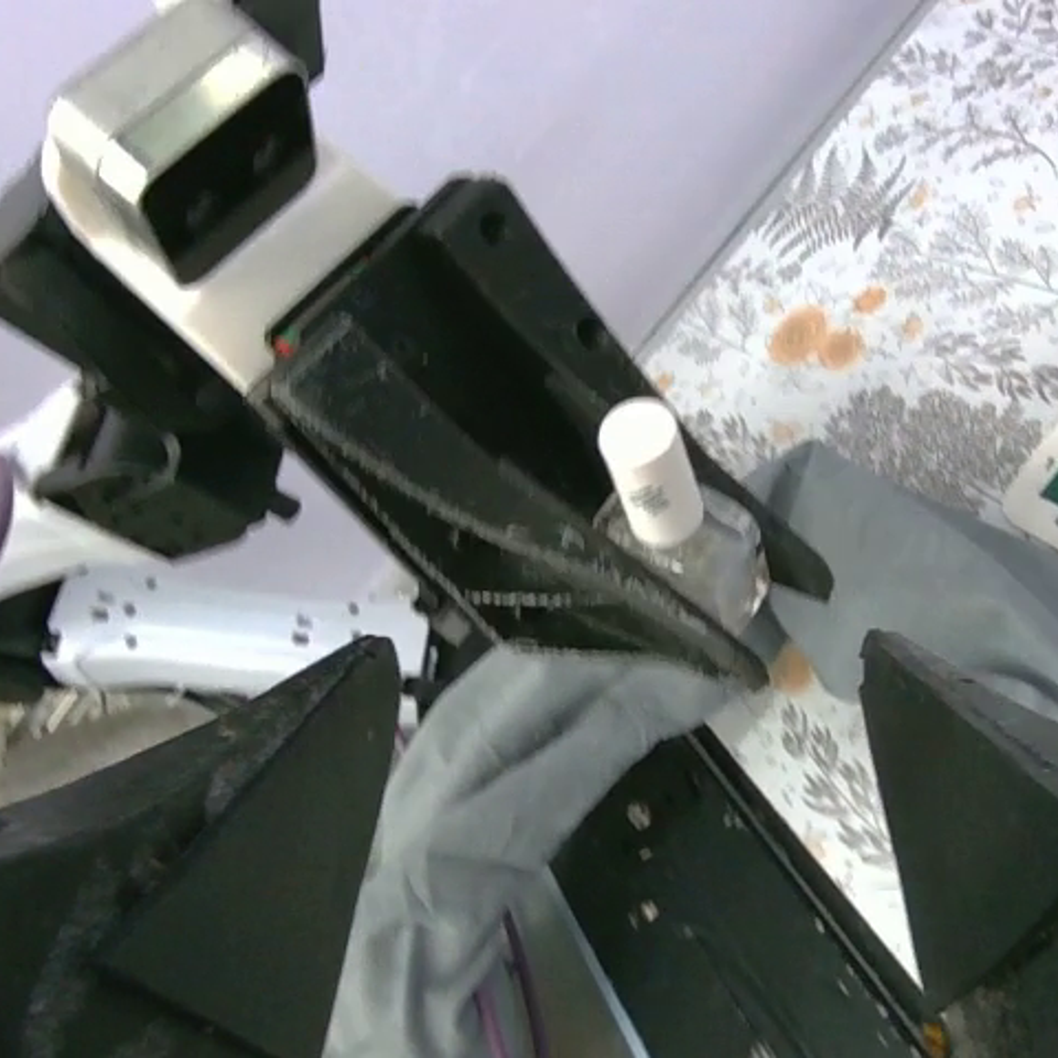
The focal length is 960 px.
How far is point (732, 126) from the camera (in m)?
0.80
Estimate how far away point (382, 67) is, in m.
0.65
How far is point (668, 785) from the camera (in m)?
0.56
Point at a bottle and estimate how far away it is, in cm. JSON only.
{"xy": [673, 519], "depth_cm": 19.6}
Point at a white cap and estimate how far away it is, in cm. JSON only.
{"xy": [640, 430], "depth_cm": 18.4}
